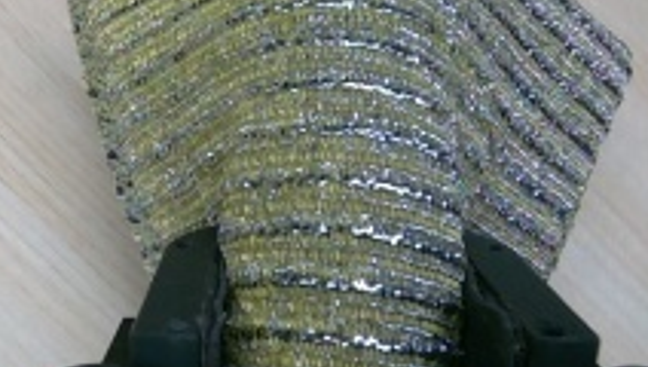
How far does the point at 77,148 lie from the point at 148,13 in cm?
5.2

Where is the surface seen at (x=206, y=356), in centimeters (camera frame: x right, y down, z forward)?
(-1.3, 1.9, 7.2)

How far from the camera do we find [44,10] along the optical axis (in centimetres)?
15.0

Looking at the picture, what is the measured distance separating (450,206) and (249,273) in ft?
0.095

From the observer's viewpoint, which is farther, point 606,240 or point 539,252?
point 606,240

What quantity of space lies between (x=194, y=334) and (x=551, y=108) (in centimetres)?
7.8

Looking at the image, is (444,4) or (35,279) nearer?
(444,4)

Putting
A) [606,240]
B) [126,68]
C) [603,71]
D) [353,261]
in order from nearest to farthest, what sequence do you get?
[353,261]
[126,68]
[603,71]
[606,240]

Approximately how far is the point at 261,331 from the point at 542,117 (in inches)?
2.53

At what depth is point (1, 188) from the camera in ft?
0.453

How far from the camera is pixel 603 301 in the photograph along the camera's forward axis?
0.157 metres

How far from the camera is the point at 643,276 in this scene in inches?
6.32

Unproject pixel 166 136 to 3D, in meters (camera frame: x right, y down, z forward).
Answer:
(-0.024, -0.007, 0.101)

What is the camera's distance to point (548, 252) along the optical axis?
0.392 feet

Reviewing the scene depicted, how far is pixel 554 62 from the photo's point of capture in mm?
120

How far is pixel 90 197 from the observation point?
0.141 meters

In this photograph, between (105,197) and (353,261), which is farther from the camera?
(105,197)

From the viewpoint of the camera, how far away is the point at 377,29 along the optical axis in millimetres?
95

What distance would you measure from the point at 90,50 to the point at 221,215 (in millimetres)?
42

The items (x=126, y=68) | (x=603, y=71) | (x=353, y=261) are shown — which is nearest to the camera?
(x=353, y=261)

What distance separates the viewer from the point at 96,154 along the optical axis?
0.472ft

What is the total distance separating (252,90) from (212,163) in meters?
0.012

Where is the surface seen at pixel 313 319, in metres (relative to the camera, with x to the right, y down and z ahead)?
(-0.001, 0.017, 0.083)
